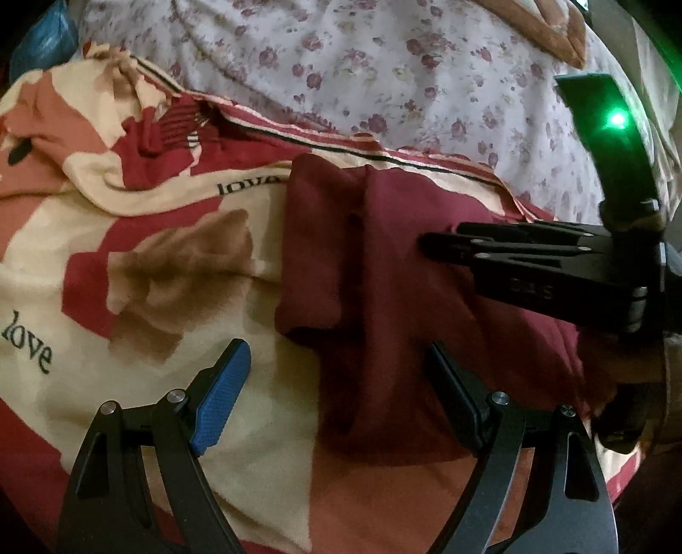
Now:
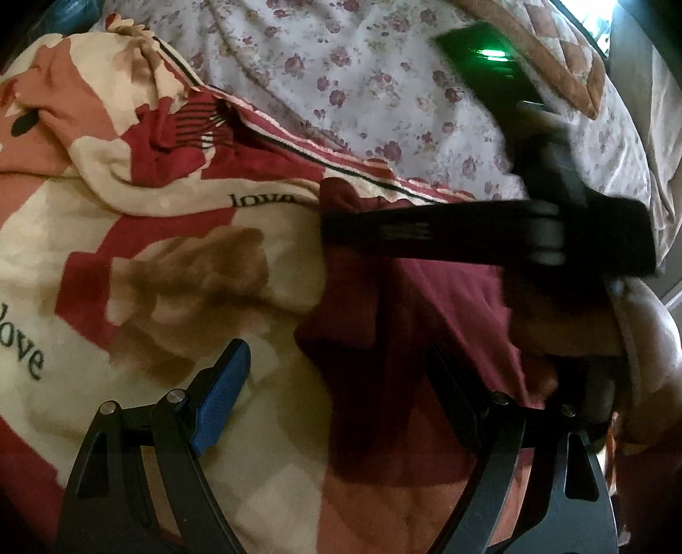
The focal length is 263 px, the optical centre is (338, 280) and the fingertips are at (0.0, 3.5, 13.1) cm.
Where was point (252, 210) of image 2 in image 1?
[238, 195]
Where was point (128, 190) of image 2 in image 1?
[121, 195]
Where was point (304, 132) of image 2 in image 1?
[287, 118]
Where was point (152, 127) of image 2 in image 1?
[139, 136]
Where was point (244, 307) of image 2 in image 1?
[228, 280]
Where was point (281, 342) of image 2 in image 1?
[265, 311]
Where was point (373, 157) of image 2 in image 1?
[359, 132]
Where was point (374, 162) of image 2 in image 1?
[360, 136]
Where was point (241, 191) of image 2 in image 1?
[228, 179]
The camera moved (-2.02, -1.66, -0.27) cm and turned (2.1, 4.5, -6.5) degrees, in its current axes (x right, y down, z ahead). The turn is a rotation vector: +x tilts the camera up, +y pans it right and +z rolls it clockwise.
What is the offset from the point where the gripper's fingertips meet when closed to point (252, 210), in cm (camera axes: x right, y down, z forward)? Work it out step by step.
In image 1: (238, 195)
Lens distortion: too large to triangulate
Depth ~ 18.6 cm
Right of the camera ~ -6.5 cm
Down from the camera ~ -5.2 cm
Offset = (right, down, depth) - fingertips = (-6.5, -5.2, 18.6) - (0.0, 3.5, 13.1) = (-6.5, -8.7, 5.5) cm
Between the fingers? no
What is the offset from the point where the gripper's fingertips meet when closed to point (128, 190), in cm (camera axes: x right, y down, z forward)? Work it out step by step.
In image 1: (121, 195)
Lens distortion: too large to triangulate
Depth ~ 14.7 cm
Right of the camera ~ -16.3 cm
Down from the camera ~ -6.9 cm
Offset = (right, down, depth) - fingertips = (-16.3, -6.9, 14.7) - (0.0, 3.5, 13.1) = (-16.3, -10.4, 1.6) cm
Between the fingers? no
